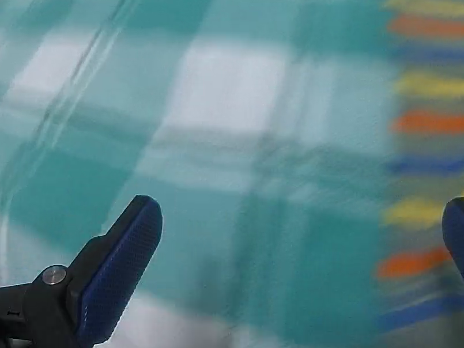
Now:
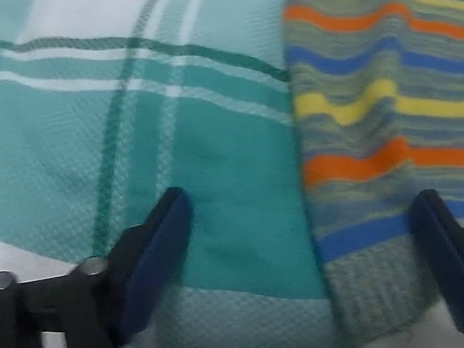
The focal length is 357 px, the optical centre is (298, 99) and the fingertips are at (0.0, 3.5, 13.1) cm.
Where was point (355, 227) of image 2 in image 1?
[423, 302]
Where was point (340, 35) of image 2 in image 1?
[449, 136]
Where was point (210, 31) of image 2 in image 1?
[333, 132]
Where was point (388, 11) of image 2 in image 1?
out of view
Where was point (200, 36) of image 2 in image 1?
[324, 136]
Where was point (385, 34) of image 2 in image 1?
out of view
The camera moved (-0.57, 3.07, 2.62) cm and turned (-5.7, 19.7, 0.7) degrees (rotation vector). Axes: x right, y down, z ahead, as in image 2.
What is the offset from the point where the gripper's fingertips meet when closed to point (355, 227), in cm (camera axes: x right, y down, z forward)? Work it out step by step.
Match in image 1: (423, 302)
Lens distortion: too large to triangulate
Depth by eye ≈ 11.8 cm
Right of the camera ≈ 2.0 cm
Down from the camera ≈ 4.5 cm
Offset = (right, down, depth) − fingertips = (2.0, 4.5, 11.8) − (0.0, 3.5, 13.1) = (2.0, 1.0, -1.3) cm
Between the fingers? maybe
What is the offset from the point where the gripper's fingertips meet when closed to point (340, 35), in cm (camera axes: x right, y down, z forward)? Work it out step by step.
Match in image 1: (449, 136)
Lens distortion: noticeable, but triangulation still works here
Without the rotation = (449, 136) rotated by (5.7, -19.7, -0.7) degrees = (318, 98)
Shift in y = 98 − 35 = 63 px
Pixels from centre = 98 − 99 = -1 px
Depth = (focal length × move down − pixels from centre × move ahead) / shift = (357 × 3.07 − (-1) × 2.62) / 63 = (1095.99 − (-2.62)) / 63 = 1098.61 / 63 = 17.4 cm
Right of the camera = (x − centre x) × depth / focal length = (340 − 298) × 17.4 / 357 = 2.0 cm
Down from the camera = (y − centre y) × depth / focal length = (35 − 99) × 17.4 / 357 = -3.1 cm
Offset = (right, down, depth) − fingertips = (2.0, -3.1, 17.4) − (0.0, 3.5, 13.1) = (2.0, -6.6, 4.3) cm
Between the fingers? no
